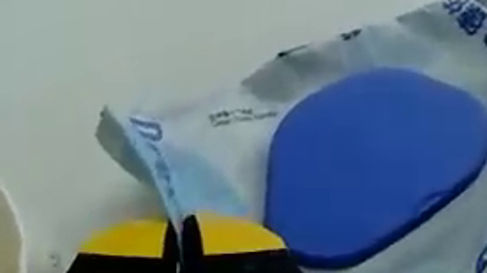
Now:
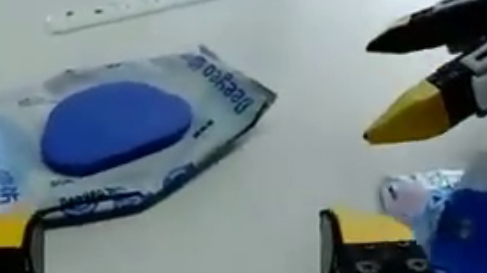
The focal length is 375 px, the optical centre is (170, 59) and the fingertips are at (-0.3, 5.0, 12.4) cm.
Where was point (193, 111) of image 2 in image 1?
out of view
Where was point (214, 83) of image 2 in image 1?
out of view
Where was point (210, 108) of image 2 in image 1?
out of view
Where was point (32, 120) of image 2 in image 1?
[238, 154]
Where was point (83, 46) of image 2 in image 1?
out of view
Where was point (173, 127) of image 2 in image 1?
[473, 157]
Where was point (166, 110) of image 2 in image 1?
[455, 122]
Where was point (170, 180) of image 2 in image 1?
[483, 261]
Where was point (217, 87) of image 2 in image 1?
out of view
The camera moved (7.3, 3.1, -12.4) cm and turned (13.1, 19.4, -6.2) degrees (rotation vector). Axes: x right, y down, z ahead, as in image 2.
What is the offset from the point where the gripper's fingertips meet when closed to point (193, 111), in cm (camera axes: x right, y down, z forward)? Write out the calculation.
In image 1: out of view, so can't triangulate
Depth by eye ≈ 28.0 cm
Right of the camera = (x − centre x) × depth ÷ focal length = (193 − 170) × 28.0 ÷ 375 = 1.7 cm
Down from the camera = (y − centre y) × depth ÷ focal length = (111 − 59) × 28.0 ÷ 375 = 3.9 cm
From the fingertips = (right, down, depth) − fingertips = (1.7, 3.9, 28.0) − (-0.3, 5.0, 12.4) = (2.0, -1.1, 15.6) cm
Between the fingers? no
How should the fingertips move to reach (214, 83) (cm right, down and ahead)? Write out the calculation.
In image 1: out of view, so can't triangulate
Depth by eye ≈ 29.9 cm
Right of the camera = (x − centre x) × depth ÷ focal length = (214 − 170) × 29.9 ÷ 375 = 3.5 cm
Down from the camera = (y − centre y) × depth ÷ focal length = (83 − 59) × 29.9 ÷ 375 = 1.9 cm
From the fingertips = (right, down, depth) − fingertips = (3.5, 1.9, 29.9) − (-0.3, 5.0, 12.4) = (3.8, -3.1, 17.5) cm
Between the fingers? no
